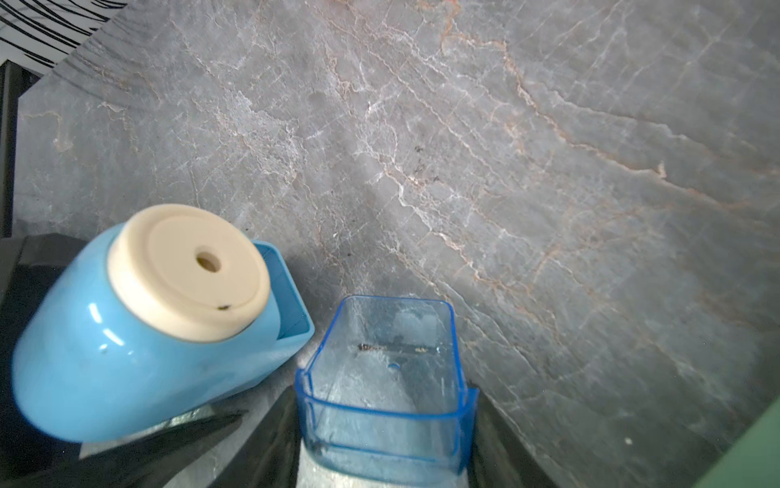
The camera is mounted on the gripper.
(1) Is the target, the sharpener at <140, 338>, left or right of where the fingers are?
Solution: left
